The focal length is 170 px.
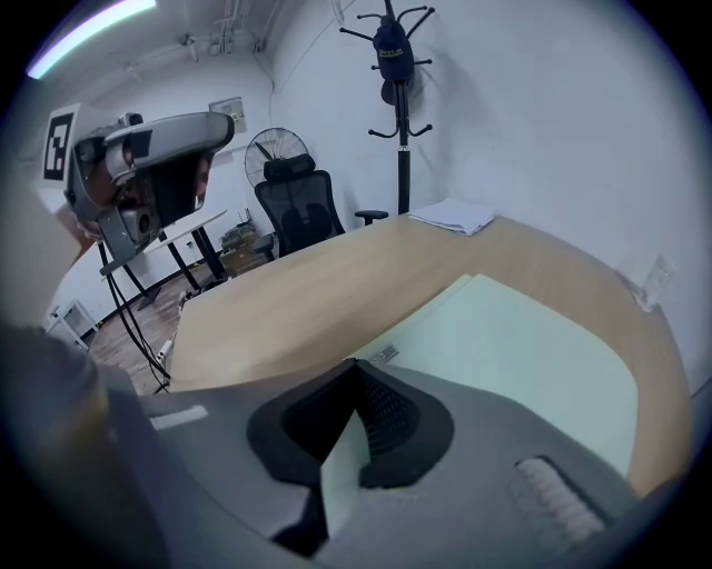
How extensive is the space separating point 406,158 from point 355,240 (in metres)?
0.465

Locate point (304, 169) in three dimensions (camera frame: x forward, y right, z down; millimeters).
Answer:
(1017, -363, -758)

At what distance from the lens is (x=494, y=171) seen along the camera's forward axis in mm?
455

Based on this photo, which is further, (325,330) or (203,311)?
(203,311)

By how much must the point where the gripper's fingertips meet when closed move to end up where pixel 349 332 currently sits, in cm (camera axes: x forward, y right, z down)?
(9.0, -0.1, 1.2)

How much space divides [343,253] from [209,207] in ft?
9.242

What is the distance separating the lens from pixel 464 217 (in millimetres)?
449

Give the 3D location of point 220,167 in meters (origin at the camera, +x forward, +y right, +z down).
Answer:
(1.735, -1.930, -1.589)

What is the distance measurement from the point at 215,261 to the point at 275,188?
4.875 feet

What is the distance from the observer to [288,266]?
0.343m

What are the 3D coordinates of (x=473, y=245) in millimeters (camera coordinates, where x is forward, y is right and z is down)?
(345, 273, -79)

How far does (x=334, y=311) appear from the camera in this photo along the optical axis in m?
0.227

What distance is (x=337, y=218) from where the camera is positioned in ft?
3.758

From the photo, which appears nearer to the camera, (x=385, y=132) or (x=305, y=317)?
(x=305, y=317)

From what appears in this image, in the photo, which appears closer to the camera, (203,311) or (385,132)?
(203,311)

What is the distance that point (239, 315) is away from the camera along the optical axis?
0.235 m

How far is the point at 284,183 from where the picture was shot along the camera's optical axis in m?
0.989

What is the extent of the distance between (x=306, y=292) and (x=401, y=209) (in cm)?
62.5

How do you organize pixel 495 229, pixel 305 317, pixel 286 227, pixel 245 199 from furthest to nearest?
pixel 245 199 > pixel 286 227 > pixel 495 229 > pixel 305 317

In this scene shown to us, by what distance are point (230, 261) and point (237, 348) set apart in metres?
2.645

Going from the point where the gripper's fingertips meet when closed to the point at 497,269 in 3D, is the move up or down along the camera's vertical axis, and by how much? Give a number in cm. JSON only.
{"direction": "up", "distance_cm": 7.1}

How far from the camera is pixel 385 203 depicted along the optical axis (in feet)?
3.347

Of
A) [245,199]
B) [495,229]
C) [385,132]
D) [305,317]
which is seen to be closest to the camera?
[305,317]

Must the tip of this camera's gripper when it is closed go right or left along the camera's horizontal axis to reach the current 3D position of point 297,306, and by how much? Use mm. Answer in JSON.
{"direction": "left", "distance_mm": 81}

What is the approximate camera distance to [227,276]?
5.852 feet

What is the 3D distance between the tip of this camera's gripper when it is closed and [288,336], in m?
0.123

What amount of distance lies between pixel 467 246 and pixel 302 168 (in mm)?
1145
